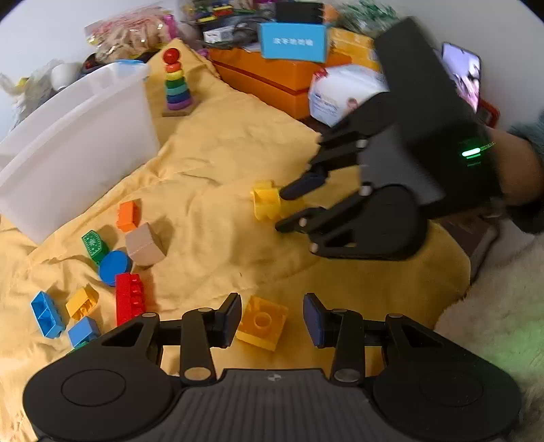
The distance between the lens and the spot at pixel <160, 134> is 35 cm.
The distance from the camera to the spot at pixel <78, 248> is 23 cm.
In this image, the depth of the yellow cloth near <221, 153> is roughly 30 cm.
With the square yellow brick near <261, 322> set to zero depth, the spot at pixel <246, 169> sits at 11 cm.
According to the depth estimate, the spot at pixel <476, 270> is 21 cm from the camera.
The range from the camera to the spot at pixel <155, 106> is 40 cm.
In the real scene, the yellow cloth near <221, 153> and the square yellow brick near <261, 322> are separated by 22 cm, point to point.
